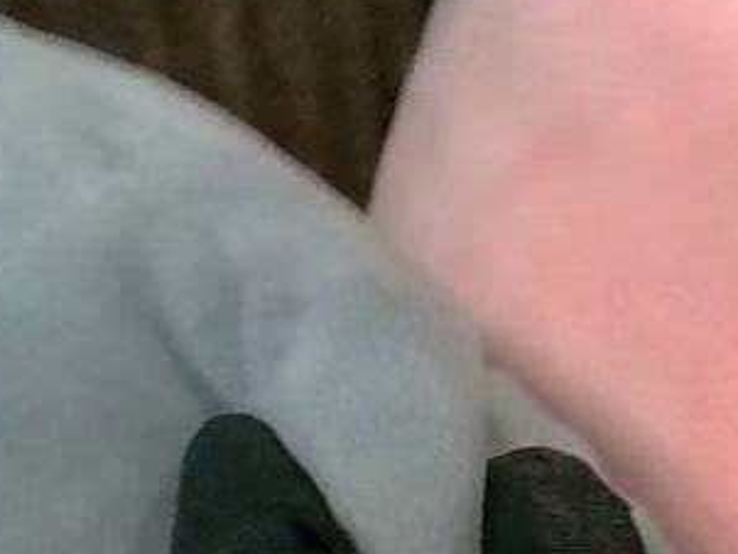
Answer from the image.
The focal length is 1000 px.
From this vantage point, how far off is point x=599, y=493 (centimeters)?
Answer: approx. 8.0 centimeters
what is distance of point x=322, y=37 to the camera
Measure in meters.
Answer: approx. 0.400 meters
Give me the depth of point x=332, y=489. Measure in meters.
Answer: approx. 0.079 meters
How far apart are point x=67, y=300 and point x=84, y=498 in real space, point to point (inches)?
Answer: approx. 0.8 inches
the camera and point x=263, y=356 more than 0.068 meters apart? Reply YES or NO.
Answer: YES
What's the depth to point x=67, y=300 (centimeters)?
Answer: approx. 10.1 centimeters
